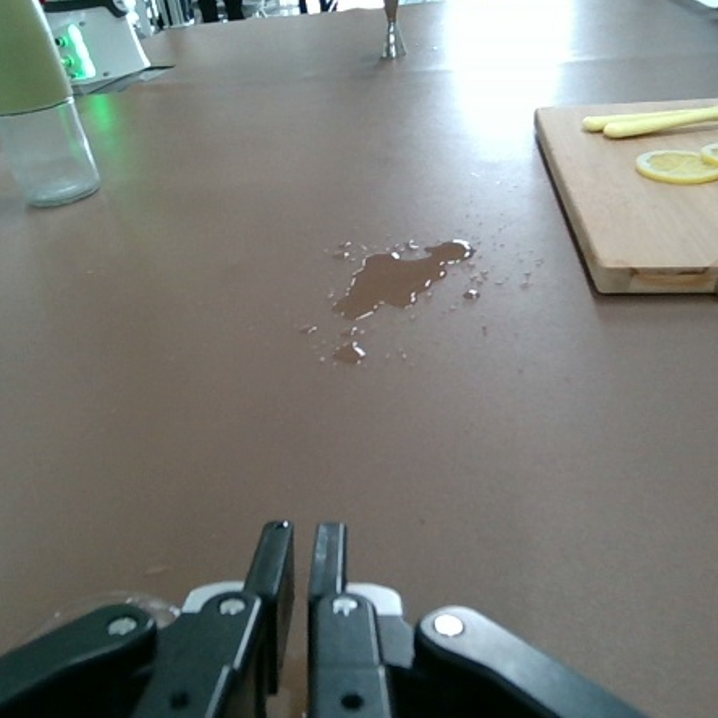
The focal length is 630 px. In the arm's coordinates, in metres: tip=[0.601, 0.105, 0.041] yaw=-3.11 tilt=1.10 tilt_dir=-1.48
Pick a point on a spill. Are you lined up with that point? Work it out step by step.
Spill: at (388, 280)
Where the gripper would land, going straight down: (332, 661)
Error right in the image ≈ 0.031 m
Error up in the image ≈ 0.236 m
Image right, in the arm's axes = (cos(yaw), sin(yaw)) = (cos(-3.11), sin(-3.11)) = (-1.000, -0.032)
Image up, in the arm's axes = (-sin(yaw), cos(yaw)) = (0.032, -1.000)
Move = error right × image right + error up × image up = 0.031 × (-1.000, -0.032) + 0.236 × (0.032, -1.000) = (-0.023, -0.237) m
Target = tip + move = (0.601, 0.105) + (-0.023, -0.237) = (0.578, -0.132) m
Distance to move = √((-0.023)² + (-0.237)²) = 0.238 m
Lined up (within 0.02 m)? 0.238 ≥ 0.02, so no
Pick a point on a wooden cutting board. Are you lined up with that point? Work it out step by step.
Wooden cutting board: at (652, 236)
Where the gripper would land, going straight down: (332, 661)
Error right in the image ≈ 0.186 m
Error up in the image ≈ 0.226 m
Image right, in the arm's axes = (cos(yaw), sin(yaw)) = (cos(-3.11), sin(-3.11)) = (-1.000, -0.032)
Image up, in the arm's axes = (-sin(yaw), cos(yaw)) = (0.032, -1.000)
Move = error right × image right + error up × image up = 0.186 × (-1.000, -0.032) + 0.226 × (0.032, -1.000) = (-0.179, -0.232) m
Target = tip + move = (0.601, 0.105) + (-0.179, -0.232) = (0.422, -0.127) m
Distance to move = √((-0.179)² + (-0.232)²) = 0.293 m
Lined up (within 0.02 m)? 0.293 ≥ 0.02, so no
